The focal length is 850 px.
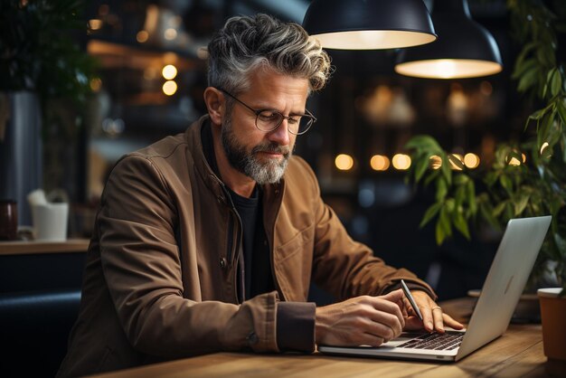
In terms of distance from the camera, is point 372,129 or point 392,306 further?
point 372,129

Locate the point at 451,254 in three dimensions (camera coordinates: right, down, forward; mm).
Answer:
(1015, 394, 5113)

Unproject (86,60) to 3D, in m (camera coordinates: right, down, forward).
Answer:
(-0.93, -0.61, 4.03)

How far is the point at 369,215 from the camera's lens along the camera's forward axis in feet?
28.7

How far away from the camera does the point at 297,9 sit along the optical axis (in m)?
8.85

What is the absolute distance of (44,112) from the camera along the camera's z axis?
153 inches

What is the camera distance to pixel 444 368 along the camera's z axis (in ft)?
5.33

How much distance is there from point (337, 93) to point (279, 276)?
8.01 meters

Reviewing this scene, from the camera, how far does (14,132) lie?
12.1 ft

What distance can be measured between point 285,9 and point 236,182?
639 cm

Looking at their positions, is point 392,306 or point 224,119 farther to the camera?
point 224,119

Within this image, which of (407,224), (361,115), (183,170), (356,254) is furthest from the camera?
(361,115)

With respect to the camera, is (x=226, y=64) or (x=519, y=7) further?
(x=519, y=7)

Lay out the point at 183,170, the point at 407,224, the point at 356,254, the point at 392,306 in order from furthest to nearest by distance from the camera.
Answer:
the point at 407,224, the point at 356,254, the point at 183,170, the point at 392,306

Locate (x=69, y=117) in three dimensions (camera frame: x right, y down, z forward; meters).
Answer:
(-1.04, -0.35, 4.14)

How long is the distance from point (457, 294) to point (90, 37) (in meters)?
3.06

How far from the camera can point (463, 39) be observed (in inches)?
110

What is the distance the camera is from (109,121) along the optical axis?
7117 millimetres

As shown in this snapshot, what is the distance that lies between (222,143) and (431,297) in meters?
0.70

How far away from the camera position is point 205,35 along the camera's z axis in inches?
285

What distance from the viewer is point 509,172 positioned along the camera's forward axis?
8.47ft

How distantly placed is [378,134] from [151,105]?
147 inches

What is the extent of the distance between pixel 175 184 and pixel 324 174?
8223mm
